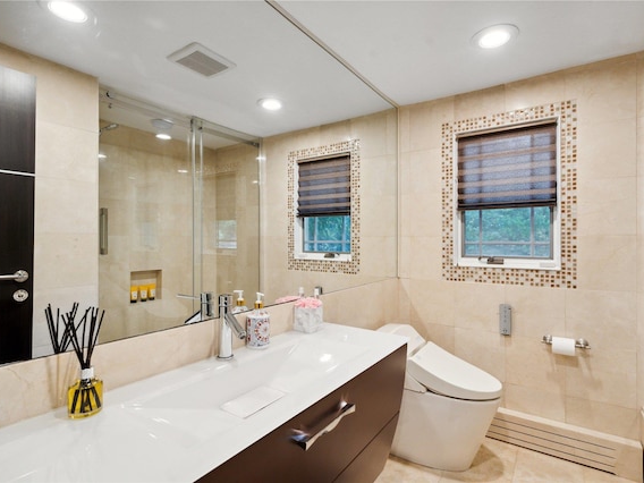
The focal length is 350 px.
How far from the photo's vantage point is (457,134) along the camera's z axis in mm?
2310

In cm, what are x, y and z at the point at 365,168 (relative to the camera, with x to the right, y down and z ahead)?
(28, -47, 224)

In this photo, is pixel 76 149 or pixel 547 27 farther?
pixel 547 27

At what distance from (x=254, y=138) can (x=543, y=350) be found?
2009 mm

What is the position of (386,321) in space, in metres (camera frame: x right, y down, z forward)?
(0.45, 0.55, 2.42)

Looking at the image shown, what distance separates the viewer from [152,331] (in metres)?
1.11

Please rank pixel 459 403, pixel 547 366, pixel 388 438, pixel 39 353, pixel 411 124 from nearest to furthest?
pixel 39 353
pixel 388 438
pixel 459 403
pixel 547 366
pixel 411 124

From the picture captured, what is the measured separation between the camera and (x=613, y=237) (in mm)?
1844

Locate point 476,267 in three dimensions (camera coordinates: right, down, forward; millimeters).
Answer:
(997, 164, 2238)

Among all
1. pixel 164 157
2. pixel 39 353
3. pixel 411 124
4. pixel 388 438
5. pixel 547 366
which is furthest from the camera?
pixel 411 124

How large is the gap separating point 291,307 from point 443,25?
1489mm

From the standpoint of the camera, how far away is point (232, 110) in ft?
4.85

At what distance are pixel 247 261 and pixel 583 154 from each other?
75.0 inches

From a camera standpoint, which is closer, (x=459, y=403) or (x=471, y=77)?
(x=459, y=403)

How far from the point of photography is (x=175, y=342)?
1159 mm

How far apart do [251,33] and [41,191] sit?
1.07m

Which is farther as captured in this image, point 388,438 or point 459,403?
point 459,403

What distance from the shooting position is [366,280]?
2.24 meters

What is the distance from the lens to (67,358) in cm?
91

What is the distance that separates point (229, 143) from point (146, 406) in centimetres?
99

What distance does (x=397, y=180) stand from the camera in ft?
8.42

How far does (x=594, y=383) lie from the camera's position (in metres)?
1.90

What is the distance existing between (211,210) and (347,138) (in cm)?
110
